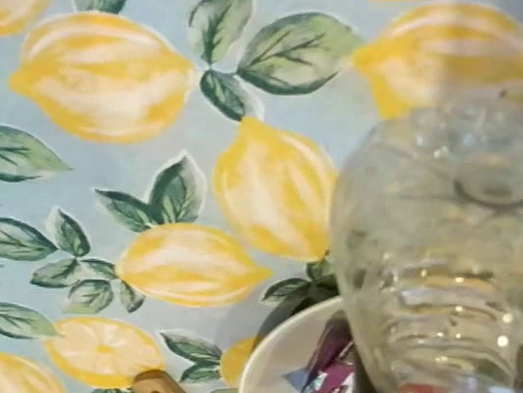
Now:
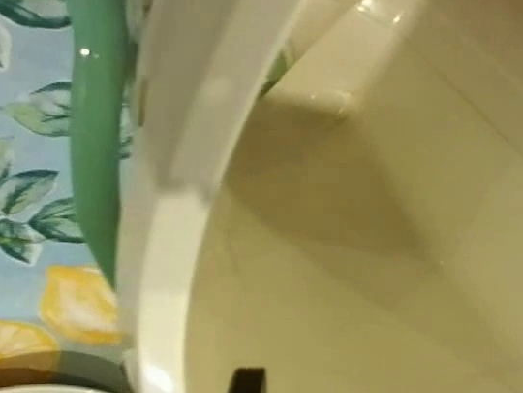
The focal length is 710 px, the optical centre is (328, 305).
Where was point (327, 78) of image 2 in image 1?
out of view
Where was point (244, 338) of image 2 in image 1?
out of view
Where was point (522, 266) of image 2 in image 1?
out of view
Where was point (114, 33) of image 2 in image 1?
out of view
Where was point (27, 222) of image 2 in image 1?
out of view
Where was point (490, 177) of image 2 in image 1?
out of view
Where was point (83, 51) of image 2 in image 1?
out of view
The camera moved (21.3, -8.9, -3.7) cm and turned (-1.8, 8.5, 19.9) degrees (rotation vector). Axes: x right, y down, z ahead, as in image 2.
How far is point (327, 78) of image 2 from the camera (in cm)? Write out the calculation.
Same point in image 1: out of view, so can't triangulate
Estimated depth ≈ 38.0 cm
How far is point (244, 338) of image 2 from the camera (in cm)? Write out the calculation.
Same point in image 1: out of view, so can't triangulate
Estimated depth ≈ 28.6 cm
